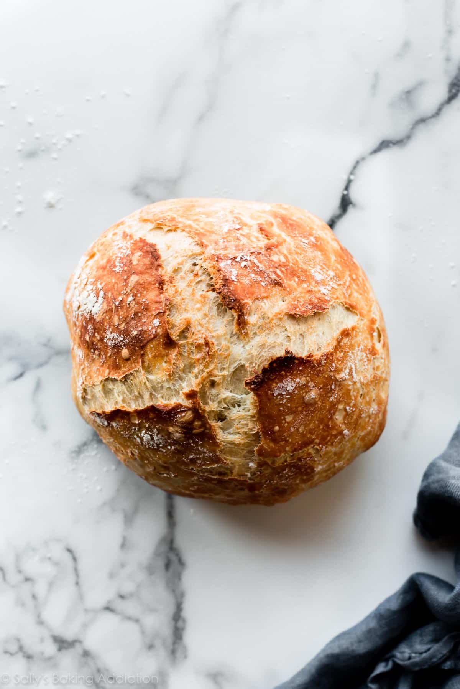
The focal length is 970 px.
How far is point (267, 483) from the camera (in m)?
0.63
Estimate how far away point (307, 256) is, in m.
0.62
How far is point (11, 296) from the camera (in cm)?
71.9
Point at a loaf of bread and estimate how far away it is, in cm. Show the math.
Location: (226, 350)
Endpoints: (78, 267), (378, 432)
Apparent span = √((378 − 78)² + (432 − 267)²) = 342 px
Actual span ≈ 21.5 cm
Depth = focal length × actual span / apparent span = 970 × 21.5 / 342 = 61.0 cm
